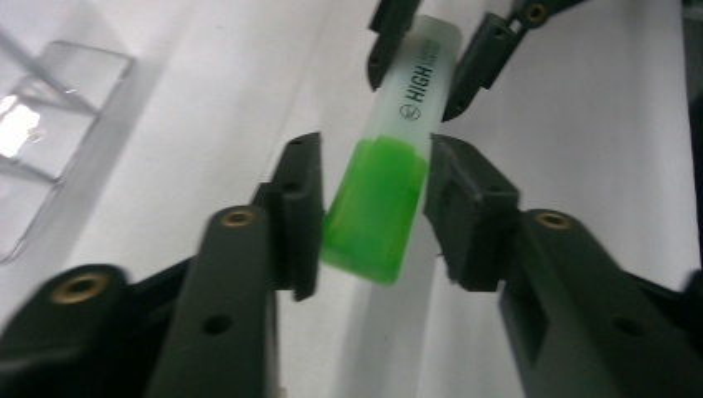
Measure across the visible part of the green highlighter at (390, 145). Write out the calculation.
Physical size ≈ 2.0 cm
Edges: (362, 138), (427, 156)
Apparent size = √((427 − 362)² + (156 − 138)²) = 67 px
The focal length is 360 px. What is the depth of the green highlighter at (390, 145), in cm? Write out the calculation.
Depth = focal length × physical size / apparent size = 360 × 2.0 / 67 = 10.7 cm
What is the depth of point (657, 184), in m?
0.169
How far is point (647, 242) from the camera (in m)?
0.159
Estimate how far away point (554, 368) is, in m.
0.061
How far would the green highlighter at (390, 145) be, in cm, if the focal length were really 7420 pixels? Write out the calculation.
Depth = focal length × physical size / apparent size = 7420 × 2.0 / 67 = 221.5 cm
